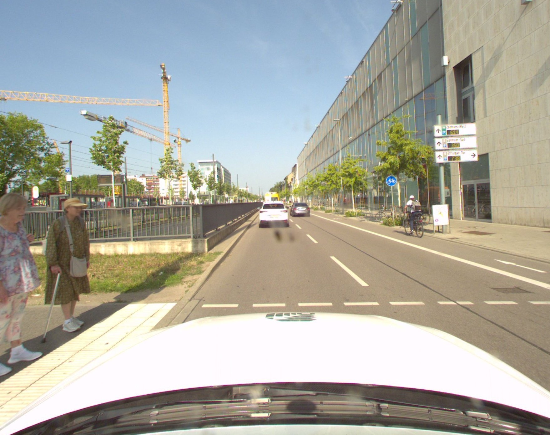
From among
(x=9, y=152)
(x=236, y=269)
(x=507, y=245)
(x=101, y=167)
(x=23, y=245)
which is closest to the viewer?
(x=23, y=245)

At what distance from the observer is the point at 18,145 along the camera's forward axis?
159 feet

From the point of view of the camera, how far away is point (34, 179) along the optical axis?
49.3 metres

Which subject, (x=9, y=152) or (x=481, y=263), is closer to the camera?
(x=481, y=263)

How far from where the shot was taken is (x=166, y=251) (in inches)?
356

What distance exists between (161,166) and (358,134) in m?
23.6

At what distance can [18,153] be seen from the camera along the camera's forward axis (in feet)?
159

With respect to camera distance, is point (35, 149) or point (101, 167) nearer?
point (101, 167)

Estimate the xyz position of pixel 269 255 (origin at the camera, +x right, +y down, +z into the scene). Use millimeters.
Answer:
(-133, 1129, 9367)

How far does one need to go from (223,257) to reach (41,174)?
2172 inches

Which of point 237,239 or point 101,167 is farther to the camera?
point 101,167

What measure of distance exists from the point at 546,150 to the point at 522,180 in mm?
1634

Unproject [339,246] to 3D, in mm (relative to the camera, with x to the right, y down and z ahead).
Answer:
(2369, 1004, 10991)

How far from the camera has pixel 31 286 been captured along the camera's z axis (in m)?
3.11

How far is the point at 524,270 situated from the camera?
675cm

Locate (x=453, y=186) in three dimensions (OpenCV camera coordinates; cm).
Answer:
(1095, -188, 1810)

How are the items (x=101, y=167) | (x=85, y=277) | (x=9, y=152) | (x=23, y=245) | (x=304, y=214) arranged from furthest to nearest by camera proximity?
1. (x=9, y=152)
2. (x=304, y=214)
3. (x=101, y=167)
4. (x=85, y=277)
5. (x=23, y=245)

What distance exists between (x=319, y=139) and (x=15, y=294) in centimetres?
6549

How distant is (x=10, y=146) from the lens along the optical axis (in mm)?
57865

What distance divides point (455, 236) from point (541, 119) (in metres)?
5.91

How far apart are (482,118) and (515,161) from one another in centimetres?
316

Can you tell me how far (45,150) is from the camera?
56059mm

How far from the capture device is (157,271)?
6995 millimetres
